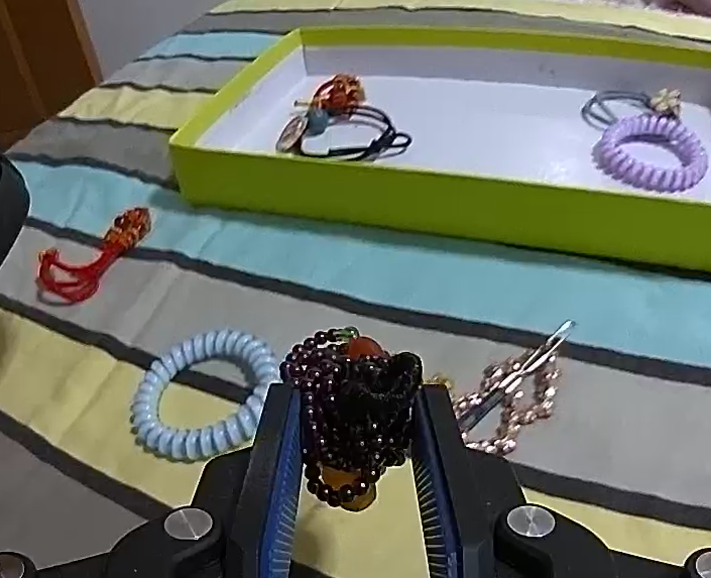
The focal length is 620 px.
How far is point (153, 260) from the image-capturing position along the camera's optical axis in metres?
0.271

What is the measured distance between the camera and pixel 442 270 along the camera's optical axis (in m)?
0.240

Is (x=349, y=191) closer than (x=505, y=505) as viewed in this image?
No

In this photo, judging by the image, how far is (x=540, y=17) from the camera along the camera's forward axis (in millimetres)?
415

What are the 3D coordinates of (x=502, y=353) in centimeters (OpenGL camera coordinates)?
(5.0, -2.2, -20.7)

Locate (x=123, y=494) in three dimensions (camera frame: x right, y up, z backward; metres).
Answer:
(-0.075, -0.068, -0.185)

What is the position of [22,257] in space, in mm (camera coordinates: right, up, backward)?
(-173, 14, -289)

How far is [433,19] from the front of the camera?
432 mm

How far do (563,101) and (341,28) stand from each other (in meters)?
0.145

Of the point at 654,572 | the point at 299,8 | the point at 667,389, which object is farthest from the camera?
the point at 299,8

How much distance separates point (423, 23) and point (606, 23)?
13.8 cm

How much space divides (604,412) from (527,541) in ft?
0.403

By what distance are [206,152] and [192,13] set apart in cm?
119.9

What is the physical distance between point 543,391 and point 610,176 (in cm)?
12.6

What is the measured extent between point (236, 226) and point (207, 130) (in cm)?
6.2

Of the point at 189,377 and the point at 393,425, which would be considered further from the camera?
the point at 189,377

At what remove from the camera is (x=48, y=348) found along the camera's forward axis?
23.9 cm

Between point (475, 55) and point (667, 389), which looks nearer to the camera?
point (667, 389)

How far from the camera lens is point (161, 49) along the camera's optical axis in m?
0.475

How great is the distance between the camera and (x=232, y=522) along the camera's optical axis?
81 millimetres

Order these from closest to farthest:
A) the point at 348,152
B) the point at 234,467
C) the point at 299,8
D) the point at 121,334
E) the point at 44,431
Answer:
1. the point at 234,467
2. the point at 44,431
3. the point at 121,334
4. the point at 348,152
5. the point at 299,8

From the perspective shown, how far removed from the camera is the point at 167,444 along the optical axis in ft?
0.631

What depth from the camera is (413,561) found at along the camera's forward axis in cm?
15.9
